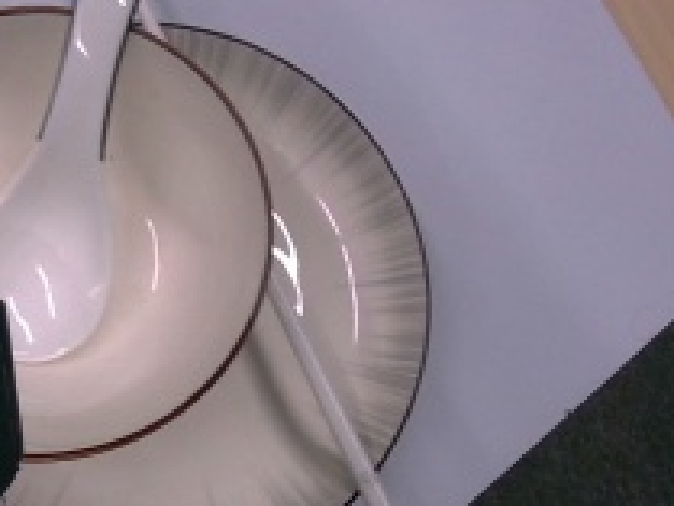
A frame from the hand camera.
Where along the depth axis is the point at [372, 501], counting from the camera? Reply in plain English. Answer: Estimated at 22.0 cm.
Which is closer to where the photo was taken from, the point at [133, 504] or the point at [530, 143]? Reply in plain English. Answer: The point at [133, 504], by the look of it.
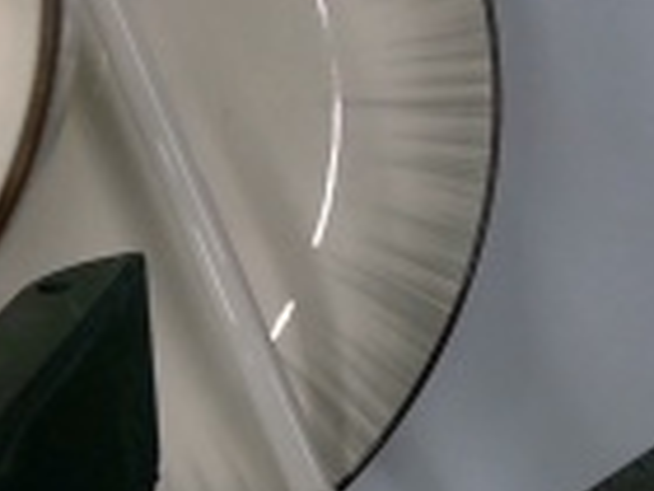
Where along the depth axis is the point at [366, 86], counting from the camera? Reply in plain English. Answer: Estimated at 17.8 cm.
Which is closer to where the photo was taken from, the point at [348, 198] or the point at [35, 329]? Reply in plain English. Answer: The point at [35, 329], by the look of it.
